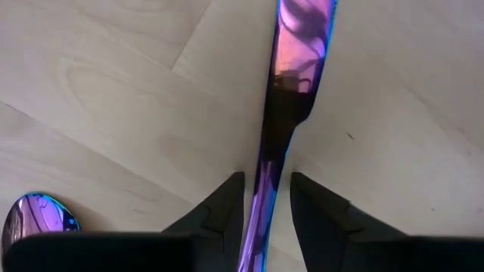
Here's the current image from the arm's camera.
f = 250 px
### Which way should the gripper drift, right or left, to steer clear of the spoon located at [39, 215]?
right

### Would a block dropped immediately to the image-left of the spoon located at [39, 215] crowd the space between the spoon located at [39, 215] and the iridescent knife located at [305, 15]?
no

